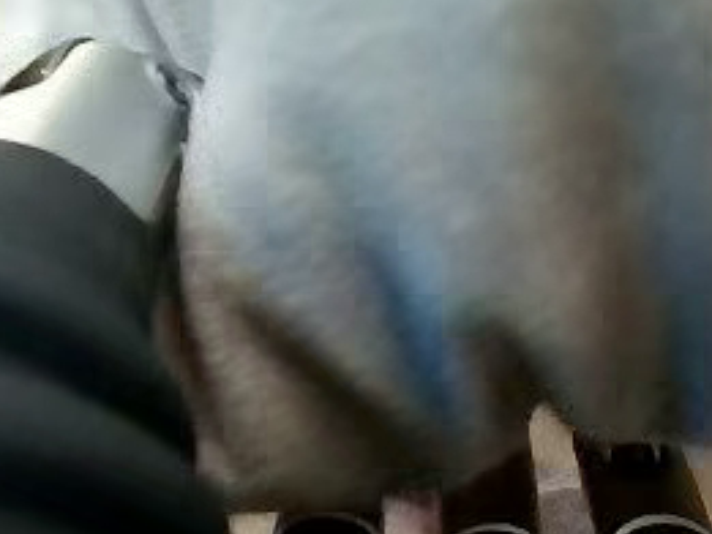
How far is the spot at (525, 25) from me, looking through this camera?
[A] 141 millimetres [B] 67 millimetres

[B]

depth of the spot at (312, 311)
[A] 162 millimetres [B] 82 millimetres [C] 41 millimetres

[B]

How much distance separates the camera from the spot at (538, 74)?
[A] 164 millimetres [B] 68 millimetres [C] 106 millimetres

[B]

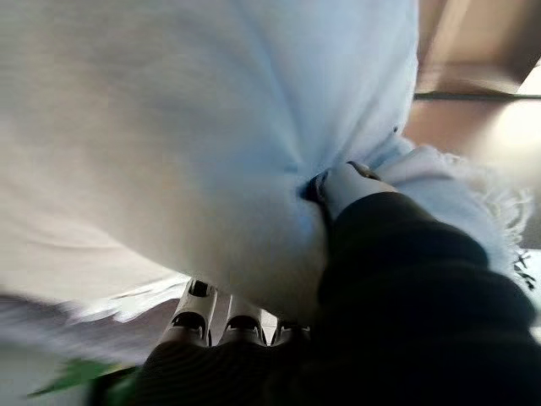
How far is the cushion @ (169, 126) from me, looking through this camera?
[A] 75 millimetres [B] 165 millimetres

[A]

depth of the spot at (156, 126)
[A] 22 millimetres [B] 41 millimetres [C] 75 millimetres

[C]

How much distance separates the camera from the spot at (204, 196)?
[A] 39 millimetres [B] 20 millimetres [C] 151 millimetres [D] 77 millimetres

[D]

